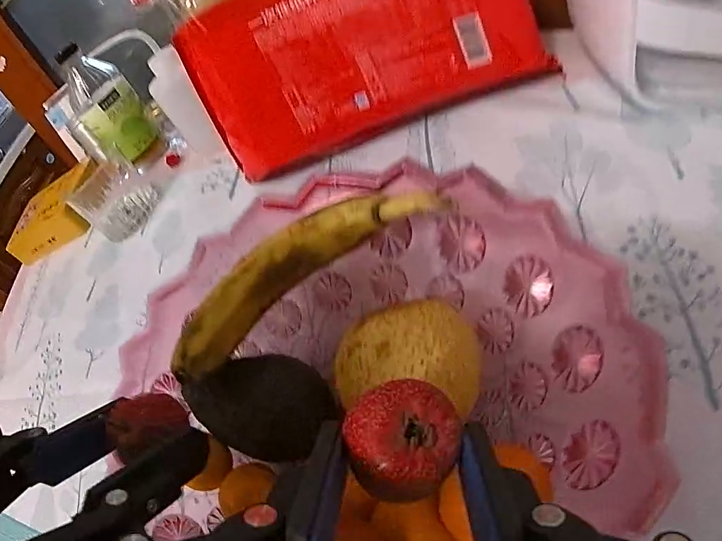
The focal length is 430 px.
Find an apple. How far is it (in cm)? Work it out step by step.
Pixel: (401, 432)
Edge pixels: (390, 380), (418, 499)
Size in pixels = sqrt((418 - 390)^2 + (499 - 380)^2) = 122 px
Physical size ≈ 3.2 cm
Depth = focal length * physical size / size in pixels = 430 * 3.2 / 122 = 11.3 cm
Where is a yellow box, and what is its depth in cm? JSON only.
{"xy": [45, 225], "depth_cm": 40.3}
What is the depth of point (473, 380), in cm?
17.5
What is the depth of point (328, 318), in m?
0.252
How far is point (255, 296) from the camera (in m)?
0.202
